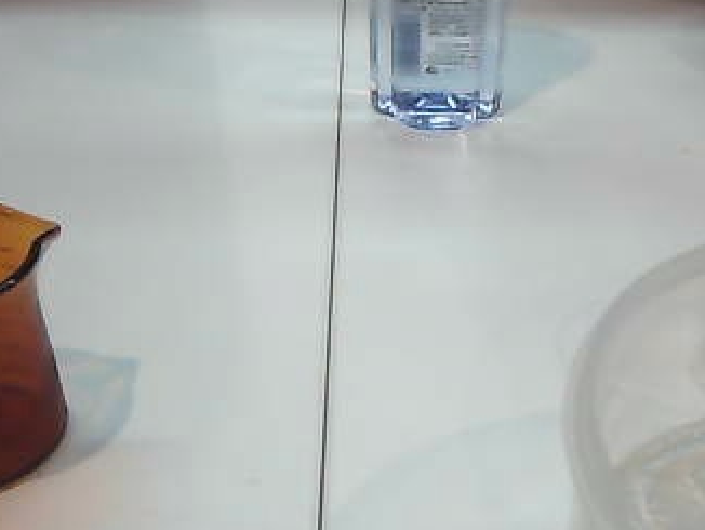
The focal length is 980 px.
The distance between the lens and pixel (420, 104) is 452 millimeters.
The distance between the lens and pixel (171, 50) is 533 millimeters.
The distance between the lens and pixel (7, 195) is 408 millimeters.
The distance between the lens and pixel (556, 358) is 316 millimeters.
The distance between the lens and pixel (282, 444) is 285 millimeters.
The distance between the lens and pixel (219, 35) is 551 millimeters.
